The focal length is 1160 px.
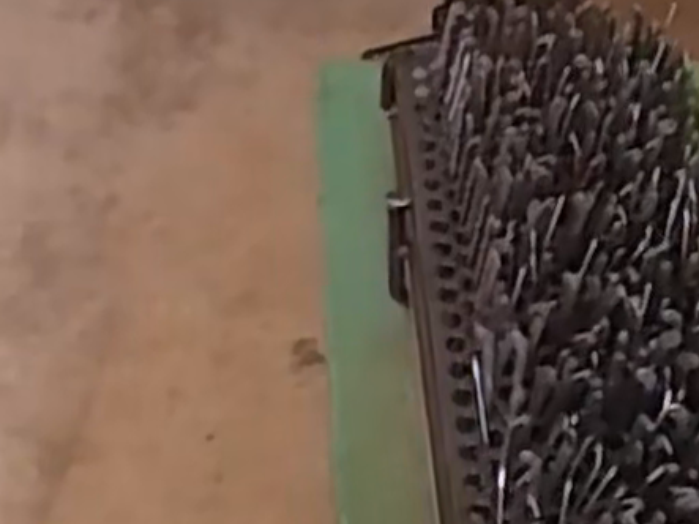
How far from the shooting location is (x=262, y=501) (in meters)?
1.183

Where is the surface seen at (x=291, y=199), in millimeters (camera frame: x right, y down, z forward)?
(-70, -76, 1414)

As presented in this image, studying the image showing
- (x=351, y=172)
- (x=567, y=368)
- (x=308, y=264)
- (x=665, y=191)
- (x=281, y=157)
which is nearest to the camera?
(x=567, y=368)

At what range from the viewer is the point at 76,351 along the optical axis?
1296 millimetres

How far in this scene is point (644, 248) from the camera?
1.393 ft

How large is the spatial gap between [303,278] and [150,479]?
0.279m

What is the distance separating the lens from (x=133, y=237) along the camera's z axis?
4.593 ft

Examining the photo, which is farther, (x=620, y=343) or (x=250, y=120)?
(x=250, y=120)

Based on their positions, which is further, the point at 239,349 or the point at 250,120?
the point at 250,120

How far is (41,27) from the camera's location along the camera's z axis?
5.351ft

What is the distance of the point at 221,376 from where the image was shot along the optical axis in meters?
1.271

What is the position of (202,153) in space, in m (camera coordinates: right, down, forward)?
(-0.182, -0.136, 1.469)

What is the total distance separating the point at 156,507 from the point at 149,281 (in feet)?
0.908

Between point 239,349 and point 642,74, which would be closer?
point 642,74

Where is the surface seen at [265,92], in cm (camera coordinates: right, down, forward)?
(-11.0, -22.5, 154.1)

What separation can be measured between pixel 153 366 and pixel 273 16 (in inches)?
21.89

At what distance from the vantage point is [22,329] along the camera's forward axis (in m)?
1.345

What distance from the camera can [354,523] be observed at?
1.642 ft

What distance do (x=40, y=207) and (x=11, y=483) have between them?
36.0 centimetres

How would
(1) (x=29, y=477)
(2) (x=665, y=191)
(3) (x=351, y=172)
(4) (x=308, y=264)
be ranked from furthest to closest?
1. (4) (x=308, y=264)
2. (1) (x=29, y=477)
3. (3) (x=351, y=172)
4. (2) (x=665, y=191)

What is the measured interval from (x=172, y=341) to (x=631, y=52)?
2.961 ft

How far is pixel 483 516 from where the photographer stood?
0.417m

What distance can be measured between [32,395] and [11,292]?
159mm
